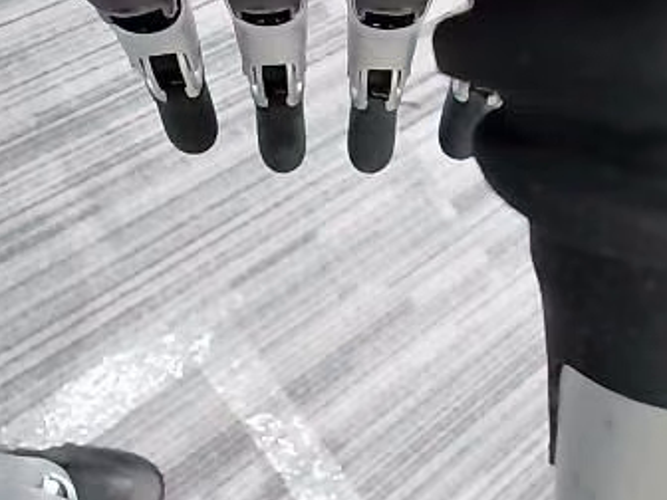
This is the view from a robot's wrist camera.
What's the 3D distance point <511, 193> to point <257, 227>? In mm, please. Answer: 570 millimeters
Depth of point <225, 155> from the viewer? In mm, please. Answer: 638 millimeters
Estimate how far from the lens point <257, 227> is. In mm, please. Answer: 627 millimeters
